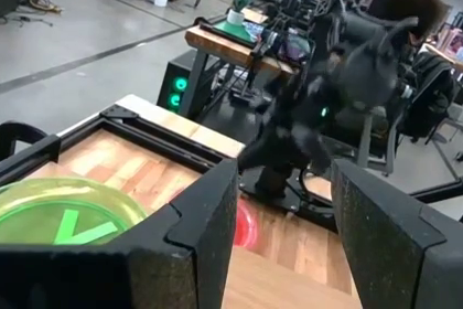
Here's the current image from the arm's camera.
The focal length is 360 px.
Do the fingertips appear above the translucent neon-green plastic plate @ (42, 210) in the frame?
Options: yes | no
yes
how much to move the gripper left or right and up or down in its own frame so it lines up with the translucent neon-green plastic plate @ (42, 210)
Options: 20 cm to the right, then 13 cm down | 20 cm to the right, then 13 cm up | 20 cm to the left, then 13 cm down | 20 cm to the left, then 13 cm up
20 cm to the left, then 13 cm down
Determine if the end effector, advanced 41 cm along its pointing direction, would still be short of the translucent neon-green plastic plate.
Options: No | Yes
No
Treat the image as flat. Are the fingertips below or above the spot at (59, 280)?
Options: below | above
above
